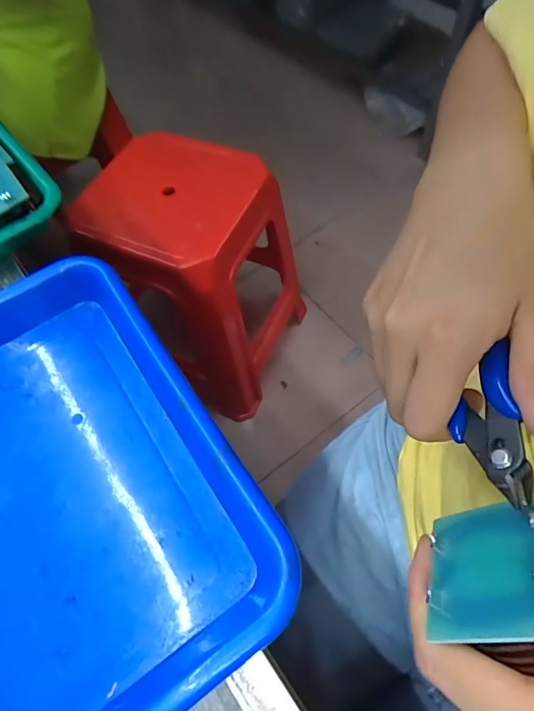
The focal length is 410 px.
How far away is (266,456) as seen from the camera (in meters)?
0.931

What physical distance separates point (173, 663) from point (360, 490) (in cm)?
19.7

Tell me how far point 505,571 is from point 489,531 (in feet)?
0.052

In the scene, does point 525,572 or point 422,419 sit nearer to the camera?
point 525,572

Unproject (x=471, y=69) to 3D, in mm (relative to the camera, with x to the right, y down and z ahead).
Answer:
(119, -166, 237)

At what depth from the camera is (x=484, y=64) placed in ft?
0.751

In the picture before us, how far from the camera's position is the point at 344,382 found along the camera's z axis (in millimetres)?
1056

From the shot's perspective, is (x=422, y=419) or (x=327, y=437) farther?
(x=327, y=437)

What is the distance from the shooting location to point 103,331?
0.917 feet

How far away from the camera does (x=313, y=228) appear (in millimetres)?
1780

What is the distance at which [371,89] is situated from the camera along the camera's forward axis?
1.742 meters

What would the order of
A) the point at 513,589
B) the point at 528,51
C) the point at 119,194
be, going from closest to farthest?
the point at 513,589 < the point at 528,51 < the point at 119,194

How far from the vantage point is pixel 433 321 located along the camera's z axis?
155 mm

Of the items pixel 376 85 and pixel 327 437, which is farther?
pixel 376 85

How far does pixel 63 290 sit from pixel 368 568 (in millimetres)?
300

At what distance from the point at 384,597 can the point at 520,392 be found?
0.230 m

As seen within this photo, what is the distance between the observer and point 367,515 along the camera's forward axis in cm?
32.3

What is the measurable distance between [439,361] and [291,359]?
0.953 meters

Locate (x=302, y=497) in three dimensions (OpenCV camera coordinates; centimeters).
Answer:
(3.4, 13.6, 39.1)

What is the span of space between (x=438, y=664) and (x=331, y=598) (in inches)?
8.90

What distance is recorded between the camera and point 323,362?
3.613ft

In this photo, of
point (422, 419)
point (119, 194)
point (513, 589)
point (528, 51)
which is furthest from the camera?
point (119, 194)

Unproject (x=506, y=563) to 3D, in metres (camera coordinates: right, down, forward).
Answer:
(0.076, 0.066, 0.129)
